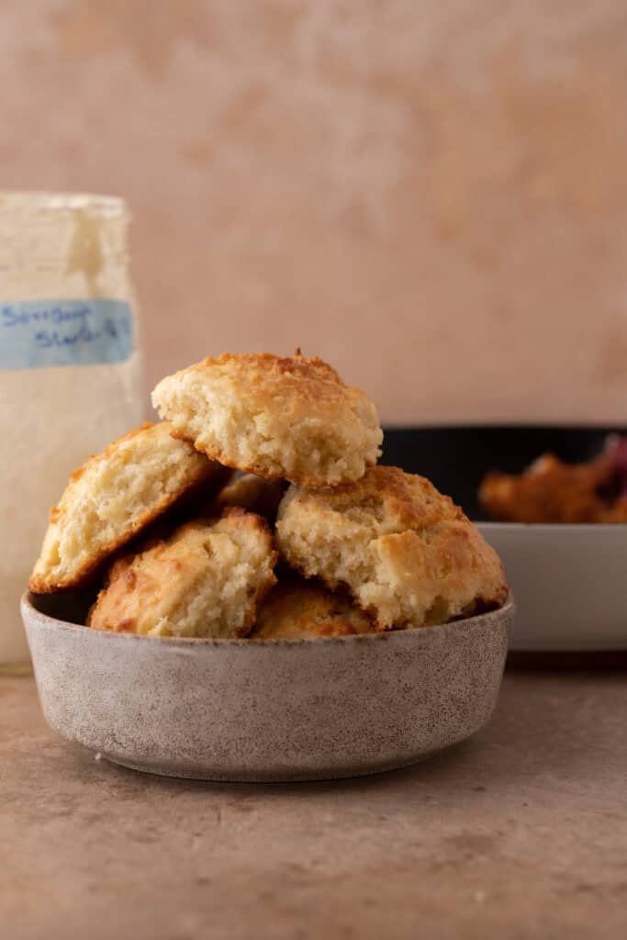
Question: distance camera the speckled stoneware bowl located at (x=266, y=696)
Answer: I'd estimate 56.9 centimeters.

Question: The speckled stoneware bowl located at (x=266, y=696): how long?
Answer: I'd guess 14.2 centimeters.

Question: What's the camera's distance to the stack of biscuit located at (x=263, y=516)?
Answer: Roughly 62.1 centimeters from the viewpoint.

